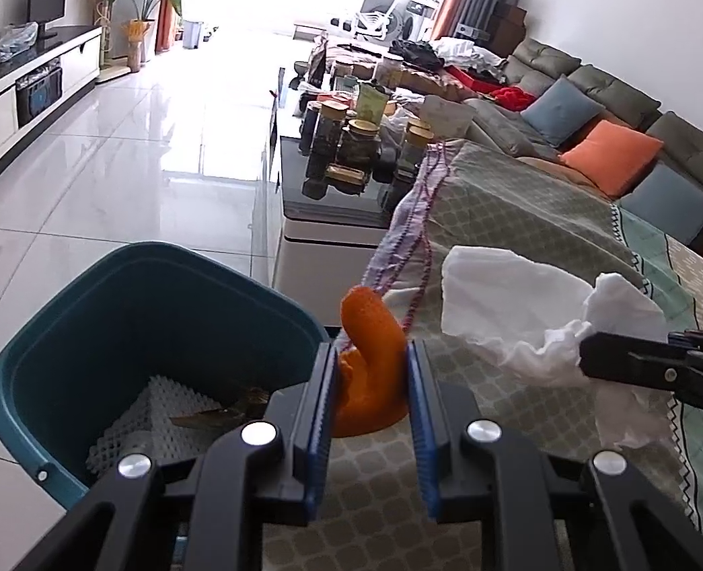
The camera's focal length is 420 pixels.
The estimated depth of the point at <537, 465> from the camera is 69 mm.
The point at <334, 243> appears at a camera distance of 886 mm.
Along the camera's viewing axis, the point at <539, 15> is 2672 mm out.
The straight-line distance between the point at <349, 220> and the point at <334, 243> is 64 mm.
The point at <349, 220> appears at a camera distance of 905 mm.
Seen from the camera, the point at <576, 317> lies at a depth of 157 mm.
